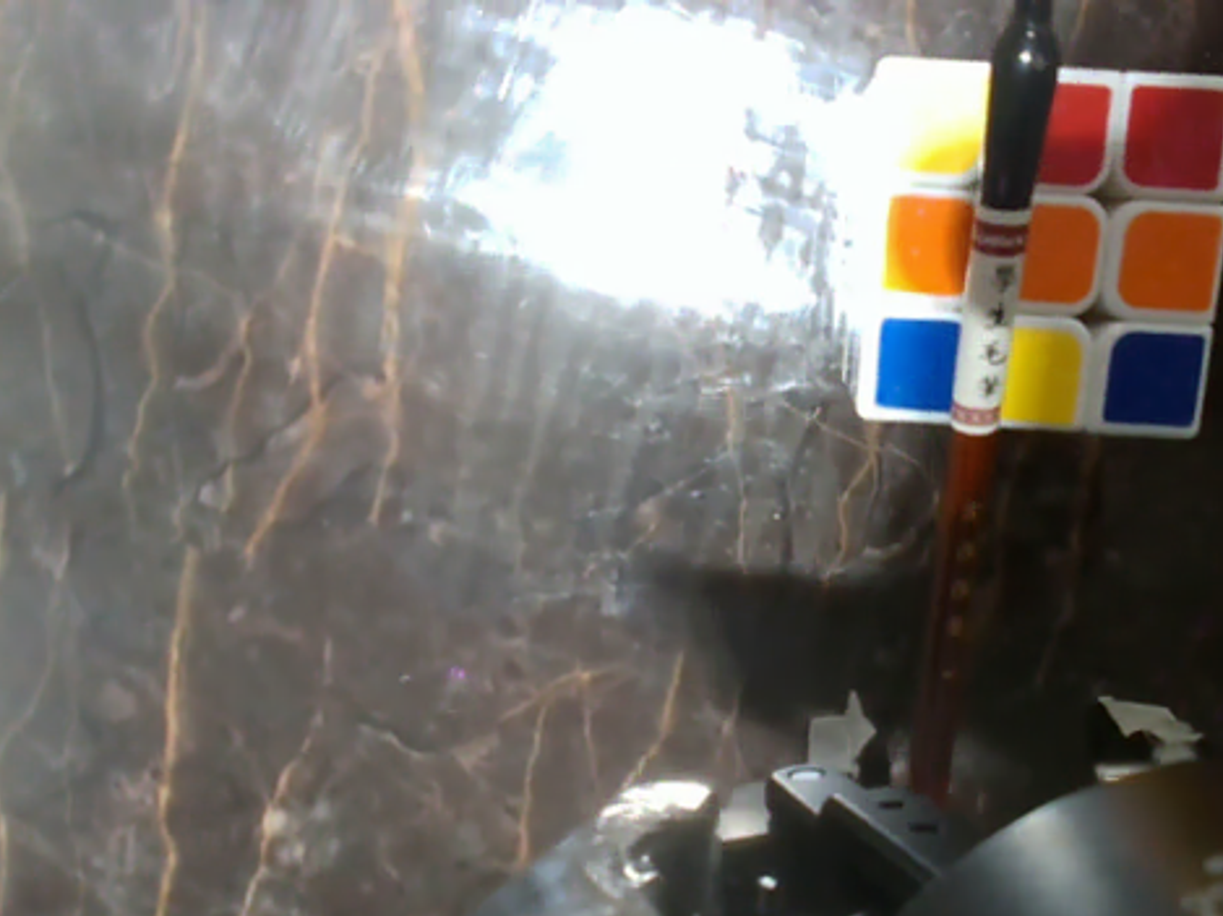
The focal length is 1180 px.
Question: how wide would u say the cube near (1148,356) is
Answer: That'd be about 18 millimetres.

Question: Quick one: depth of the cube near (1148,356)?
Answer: Estimated at 186 millimetres.

